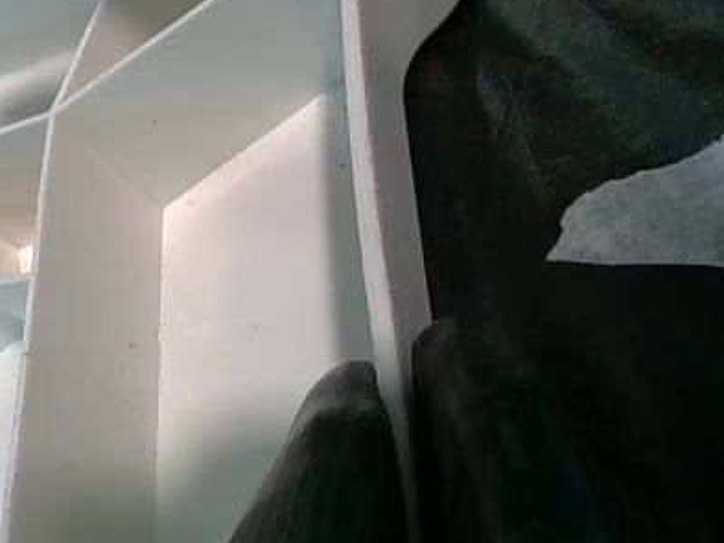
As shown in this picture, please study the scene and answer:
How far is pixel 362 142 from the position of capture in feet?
0.328

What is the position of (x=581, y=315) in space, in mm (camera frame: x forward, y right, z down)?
(113, 33, 7)

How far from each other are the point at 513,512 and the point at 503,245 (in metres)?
0.064

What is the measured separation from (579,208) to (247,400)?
6.3 cm

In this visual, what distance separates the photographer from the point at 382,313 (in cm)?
8.8

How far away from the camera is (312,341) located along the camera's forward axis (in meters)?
0.126

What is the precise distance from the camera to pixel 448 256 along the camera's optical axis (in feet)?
0.402

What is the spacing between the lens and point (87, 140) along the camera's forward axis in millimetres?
142

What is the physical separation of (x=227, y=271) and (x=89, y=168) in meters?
0.034

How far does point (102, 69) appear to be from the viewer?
0.490 ft

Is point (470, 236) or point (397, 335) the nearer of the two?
point (397, 335)

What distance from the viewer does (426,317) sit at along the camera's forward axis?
10.0 centimetres

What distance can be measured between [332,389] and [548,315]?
0.146ft

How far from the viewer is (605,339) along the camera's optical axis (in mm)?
110

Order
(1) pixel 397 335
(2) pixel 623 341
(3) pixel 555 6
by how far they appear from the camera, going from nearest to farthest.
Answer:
(1) pixel 397 335 < (2) pixel 623 341 < (3) pixel 555 6

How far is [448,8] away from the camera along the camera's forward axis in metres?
0.137

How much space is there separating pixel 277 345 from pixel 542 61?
2.65 inches

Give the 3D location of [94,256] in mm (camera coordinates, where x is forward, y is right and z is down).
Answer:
(138, -50, -3)

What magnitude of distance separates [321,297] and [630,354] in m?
0.051

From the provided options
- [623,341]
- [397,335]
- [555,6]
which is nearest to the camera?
[397,335]

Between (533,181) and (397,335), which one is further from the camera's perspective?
(533,181)

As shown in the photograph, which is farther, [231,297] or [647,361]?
[231,297]

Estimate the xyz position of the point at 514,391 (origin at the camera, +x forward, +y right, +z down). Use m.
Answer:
(0.071, 0.014, 0.011)
